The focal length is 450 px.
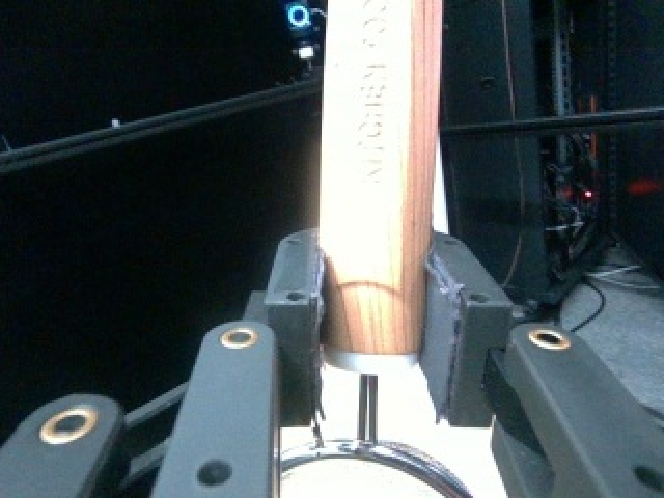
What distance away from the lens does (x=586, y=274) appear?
187.0cm

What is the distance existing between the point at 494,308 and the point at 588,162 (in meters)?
2.029

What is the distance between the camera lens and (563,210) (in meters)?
1.725

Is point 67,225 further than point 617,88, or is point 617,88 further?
point 617,88

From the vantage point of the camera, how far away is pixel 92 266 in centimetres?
103.1

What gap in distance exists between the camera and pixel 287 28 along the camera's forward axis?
4.347 ft

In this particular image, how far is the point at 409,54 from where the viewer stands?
0.290 ft

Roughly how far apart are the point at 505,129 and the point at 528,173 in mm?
479

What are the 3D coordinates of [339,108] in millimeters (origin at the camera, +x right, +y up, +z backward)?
(1, 28, -91)

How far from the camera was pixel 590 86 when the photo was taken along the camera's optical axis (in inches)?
67.77

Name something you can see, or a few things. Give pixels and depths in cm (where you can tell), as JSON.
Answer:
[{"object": "ring", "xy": [372, 457]}, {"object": "handle", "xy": [378, 177], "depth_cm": 9.2}]

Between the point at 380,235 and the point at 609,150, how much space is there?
2.079 m

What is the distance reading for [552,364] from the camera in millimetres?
68

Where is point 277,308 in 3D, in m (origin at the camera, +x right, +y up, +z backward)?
(-0.010, -0.010, -0.078)

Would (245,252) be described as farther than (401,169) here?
Yes

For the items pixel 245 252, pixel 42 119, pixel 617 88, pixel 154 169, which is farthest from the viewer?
pixel 617 88

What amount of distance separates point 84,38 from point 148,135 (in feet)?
0.812

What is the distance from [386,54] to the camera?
89mm
